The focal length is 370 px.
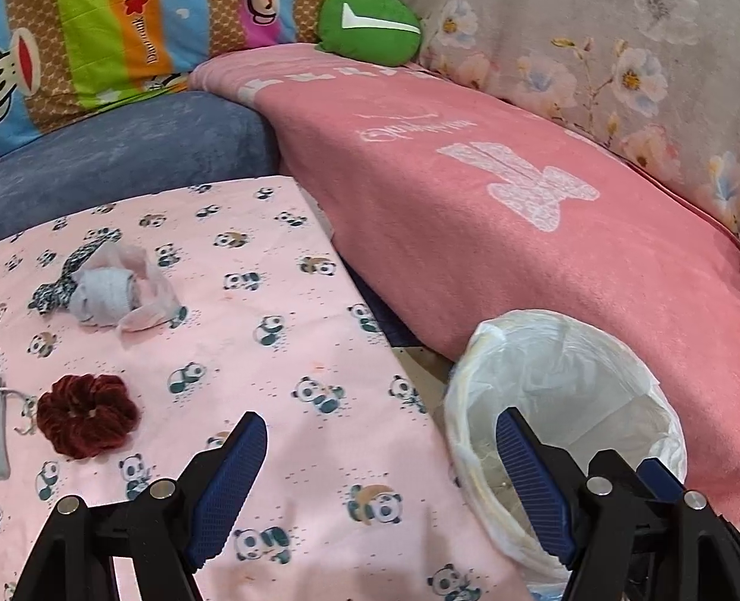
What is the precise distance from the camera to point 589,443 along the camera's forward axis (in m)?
0.357

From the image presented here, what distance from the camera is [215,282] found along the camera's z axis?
0.321m

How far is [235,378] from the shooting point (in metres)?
0.257

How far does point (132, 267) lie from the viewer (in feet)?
0.914

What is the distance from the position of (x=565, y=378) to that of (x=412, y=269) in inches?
10.30

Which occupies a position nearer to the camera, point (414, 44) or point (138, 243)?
point (138, 243)

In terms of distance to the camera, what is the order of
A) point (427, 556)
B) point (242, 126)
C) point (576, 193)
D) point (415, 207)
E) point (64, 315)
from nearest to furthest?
1. point (427, 556)
2. point (64, 315)
3. point (415, 207)
4. point (576, 193)
5. point (242, 126)

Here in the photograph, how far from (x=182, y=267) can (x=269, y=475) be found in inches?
8.75

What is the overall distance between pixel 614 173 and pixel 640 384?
0.568 meters

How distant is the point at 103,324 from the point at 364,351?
22.9 cm

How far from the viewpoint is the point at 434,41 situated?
3.172 feet

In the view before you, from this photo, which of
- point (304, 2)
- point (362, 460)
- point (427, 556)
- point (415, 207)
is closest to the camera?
point (427, 556)

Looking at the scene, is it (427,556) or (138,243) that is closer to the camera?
(427,556)

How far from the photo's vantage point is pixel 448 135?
0.573 m

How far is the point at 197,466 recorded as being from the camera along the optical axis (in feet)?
0.277

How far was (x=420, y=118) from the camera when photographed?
24.65 inches

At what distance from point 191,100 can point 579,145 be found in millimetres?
965

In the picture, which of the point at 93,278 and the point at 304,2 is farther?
the point at 304,2

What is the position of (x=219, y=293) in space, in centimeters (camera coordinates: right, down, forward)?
(-13.6, -0.7, 31.4)

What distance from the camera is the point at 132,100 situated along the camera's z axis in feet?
2.400

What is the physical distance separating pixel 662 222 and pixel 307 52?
108.0 centimetres

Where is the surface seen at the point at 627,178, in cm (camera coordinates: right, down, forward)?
(58.1, -28.6, 64.9)

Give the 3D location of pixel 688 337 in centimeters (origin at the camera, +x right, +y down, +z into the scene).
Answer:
(39.2, 4.2, 32.3)
